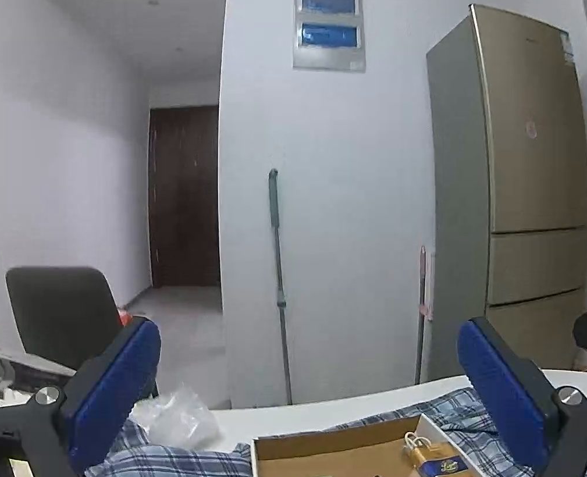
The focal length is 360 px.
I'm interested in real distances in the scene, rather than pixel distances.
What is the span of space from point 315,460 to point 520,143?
3.711ft

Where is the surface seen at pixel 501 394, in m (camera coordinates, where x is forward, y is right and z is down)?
(0.081, 0.057, 0.045)

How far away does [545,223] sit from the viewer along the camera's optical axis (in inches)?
40.85

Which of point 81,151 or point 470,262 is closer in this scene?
point 470,262

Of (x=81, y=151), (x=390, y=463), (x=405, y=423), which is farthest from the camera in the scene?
(x=81, y=151)

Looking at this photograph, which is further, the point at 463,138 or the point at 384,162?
the point at 384,162

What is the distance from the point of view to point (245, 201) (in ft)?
4.803

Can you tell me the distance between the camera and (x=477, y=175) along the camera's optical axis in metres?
1.118

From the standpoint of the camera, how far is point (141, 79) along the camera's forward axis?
349.5 centimetres

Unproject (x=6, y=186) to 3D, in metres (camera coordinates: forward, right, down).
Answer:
(1.486, -1.586, -0.252)

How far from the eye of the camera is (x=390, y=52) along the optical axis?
56.53 inches

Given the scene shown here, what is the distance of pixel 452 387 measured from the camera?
575mm

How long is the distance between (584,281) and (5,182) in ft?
9.241

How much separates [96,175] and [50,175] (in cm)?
72.9

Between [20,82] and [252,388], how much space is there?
208.8cm

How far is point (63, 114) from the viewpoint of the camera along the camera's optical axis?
203.5 cm

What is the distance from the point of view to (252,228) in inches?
58.05
